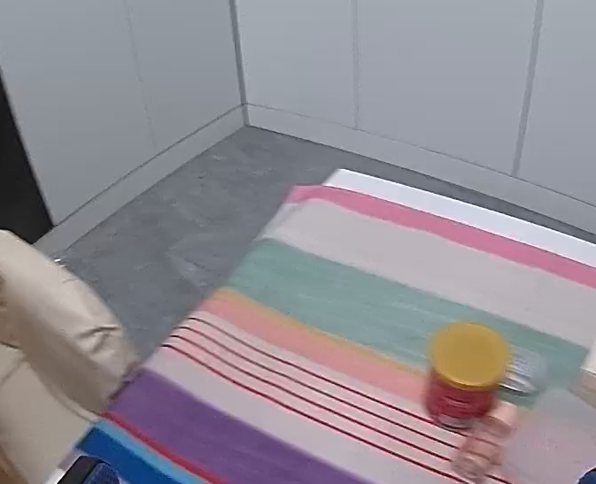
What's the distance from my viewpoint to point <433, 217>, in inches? 22.4 inches
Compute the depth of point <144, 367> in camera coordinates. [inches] 17.1 inches
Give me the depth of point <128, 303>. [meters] 1.179 meters
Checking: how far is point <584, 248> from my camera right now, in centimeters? 51.5 centimeters
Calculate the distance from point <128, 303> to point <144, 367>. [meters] 0.786 meters
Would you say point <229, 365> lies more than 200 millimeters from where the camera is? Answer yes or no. Yes
